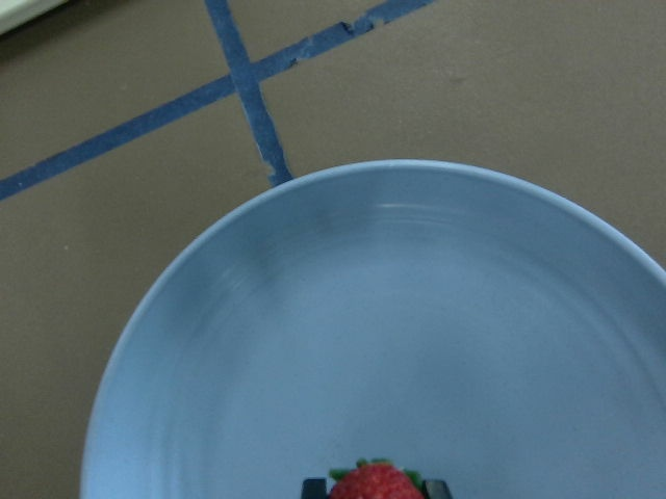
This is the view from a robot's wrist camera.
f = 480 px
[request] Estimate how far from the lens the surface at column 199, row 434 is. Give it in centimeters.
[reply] 17.3 cm.
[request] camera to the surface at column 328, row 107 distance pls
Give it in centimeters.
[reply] 19.7 cm.
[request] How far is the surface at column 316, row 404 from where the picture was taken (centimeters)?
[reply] 17.0 cm.
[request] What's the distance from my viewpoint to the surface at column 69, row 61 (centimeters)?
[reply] 22.7 cm.
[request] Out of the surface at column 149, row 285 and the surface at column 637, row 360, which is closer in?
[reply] The surface at column 637, row 360.
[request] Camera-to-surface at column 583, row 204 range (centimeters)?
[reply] 17.1 cm.
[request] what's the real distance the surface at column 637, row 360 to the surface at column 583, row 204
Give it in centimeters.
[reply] 5.5 cm.
